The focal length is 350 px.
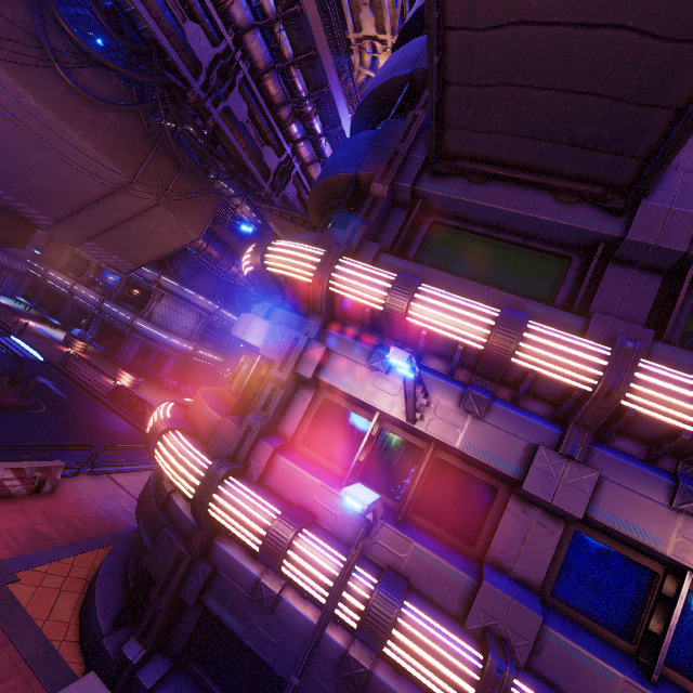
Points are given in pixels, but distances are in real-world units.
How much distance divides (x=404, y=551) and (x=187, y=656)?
4988 millimetres

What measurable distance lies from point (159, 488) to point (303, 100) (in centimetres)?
1612

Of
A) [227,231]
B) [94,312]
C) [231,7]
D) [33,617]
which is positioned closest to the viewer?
[33,617]

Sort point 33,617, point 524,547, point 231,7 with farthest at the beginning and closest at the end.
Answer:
point 231,7 → point 33,617 → point 524,547

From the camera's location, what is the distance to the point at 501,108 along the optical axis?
19.8 ft

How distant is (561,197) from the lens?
6.65 metres

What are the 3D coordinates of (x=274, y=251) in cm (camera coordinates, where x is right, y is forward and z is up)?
(-156, 752, 206)

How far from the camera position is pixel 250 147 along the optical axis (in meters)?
15.6

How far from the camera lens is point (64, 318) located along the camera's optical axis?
117 ft

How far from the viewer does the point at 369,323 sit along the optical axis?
6.81 meters

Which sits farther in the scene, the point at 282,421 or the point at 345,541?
the point at 282,421

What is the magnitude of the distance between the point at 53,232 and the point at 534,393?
20.1 meters

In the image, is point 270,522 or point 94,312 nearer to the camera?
point 270,522

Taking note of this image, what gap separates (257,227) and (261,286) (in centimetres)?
4005

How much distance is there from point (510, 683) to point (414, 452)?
3383 mm

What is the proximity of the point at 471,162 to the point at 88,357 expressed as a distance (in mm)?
32837

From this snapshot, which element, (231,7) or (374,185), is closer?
(374,185)

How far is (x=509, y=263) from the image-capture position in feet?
24.1

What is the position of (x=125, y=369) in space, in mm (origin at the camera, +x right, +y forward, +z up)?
(-17824, 27891, -1874)

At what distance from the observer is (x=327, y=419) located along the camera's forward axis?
7.53 meters

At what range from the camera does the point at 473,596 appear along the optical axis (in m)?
5.39

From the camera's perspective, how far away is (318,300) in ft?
22.9

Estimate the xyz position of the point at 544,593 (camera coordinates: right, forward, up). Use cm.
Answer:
(318, 558, -399)
